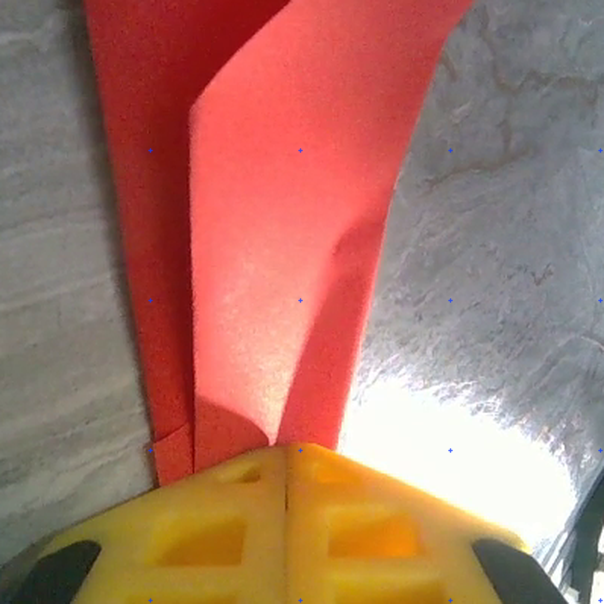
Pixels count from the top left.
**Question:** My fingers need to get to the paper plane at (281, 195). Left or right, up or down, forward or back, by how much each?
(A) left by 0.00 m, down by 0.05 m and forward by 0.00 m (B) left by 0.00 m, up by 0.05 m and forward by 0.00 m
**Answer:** B

